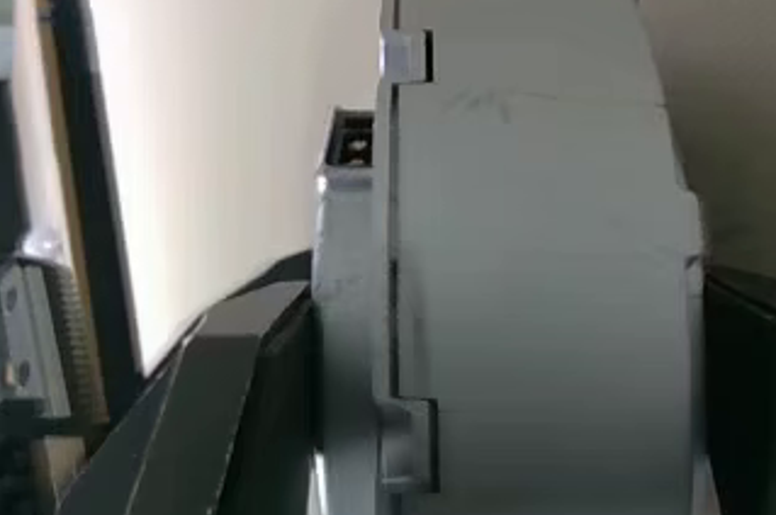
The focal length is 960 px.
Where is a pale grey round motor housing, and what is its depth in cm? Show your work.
Location: (512, 239)
Endpoints: (324, 360), (699, 360)
Apparent size = 699 - 324 = 375 px
Real size ≈ 3.2 cm
Depth = focal length * real size / apparent size = 960 * 3.2 / 375 = 8.2 cm
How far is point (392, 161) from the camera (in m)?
0.09
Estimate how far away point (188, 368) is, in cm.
7.6
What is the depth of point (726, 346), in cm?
8.6
